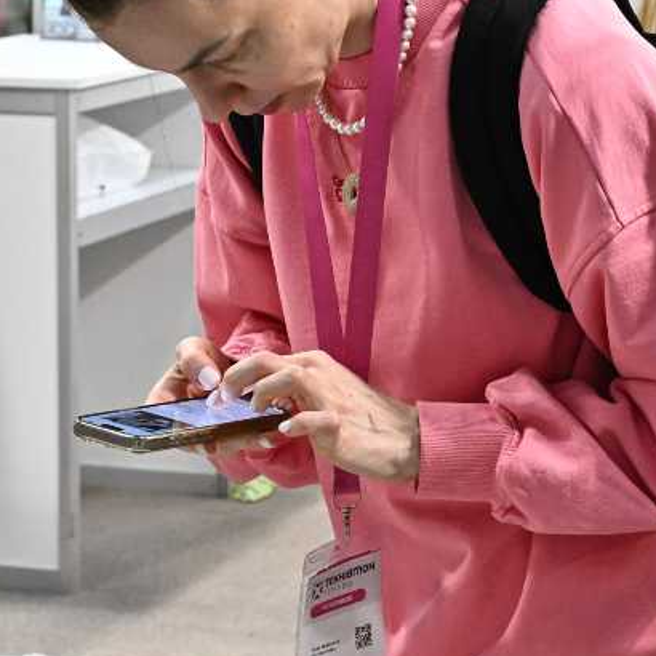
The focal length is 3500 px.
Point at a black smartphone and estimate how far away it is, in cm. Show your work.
Position in the image: (176, 424)
Opposite edges: (76, 432), (287, 416)
Size in pixels = sqrt((287 - 76)^2 + (432 - 416)^2) = 212 px
Physical size: about 14.8 cm
Depth = focal length * physical size / size in pixels = 3500 * 14.8 / 212 = 244.3 cm
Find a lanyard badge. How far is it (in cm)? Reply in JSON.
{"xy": [343, 562], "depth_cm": 248.1}
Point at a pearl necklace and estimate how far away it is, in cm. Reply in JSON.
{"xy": [407, 24], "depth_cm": 234.4}
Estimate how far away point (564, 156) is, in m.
2.246
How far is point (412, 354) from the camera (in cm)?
239.0
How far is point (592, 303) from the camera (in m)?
2.265
